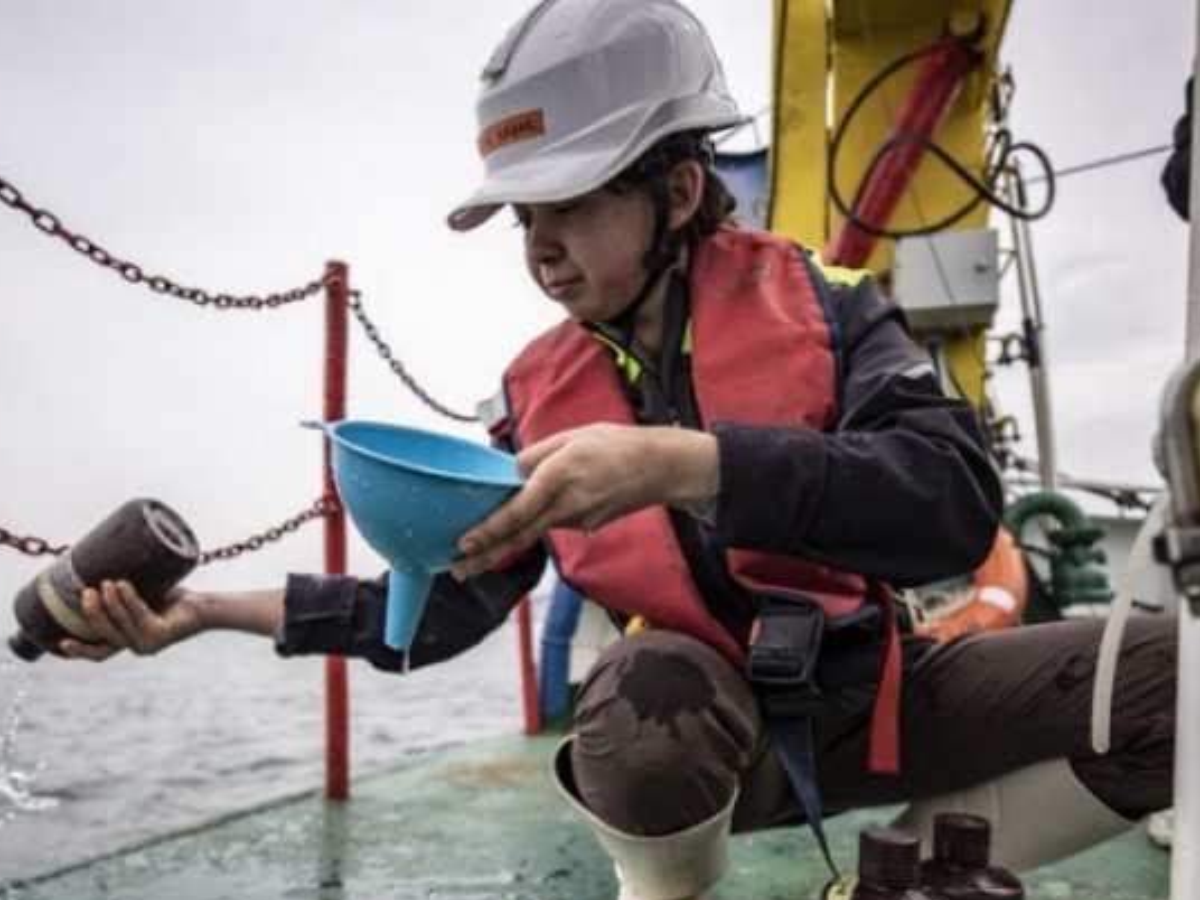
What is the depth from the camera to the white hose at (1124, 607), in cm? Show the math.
Edges: (1159, 493), (1094, 750)
True size parallel to the image plane ≈ 23.5 cm
Apparent size = sqrt((1159 - 1094)^2 + (750 - 493)^2) = 265 px
Focal length ≈ 940 px
Distance from the camera = focal length * true size / apparent size = 940 * 23.5 / 265 = 83.4 cm
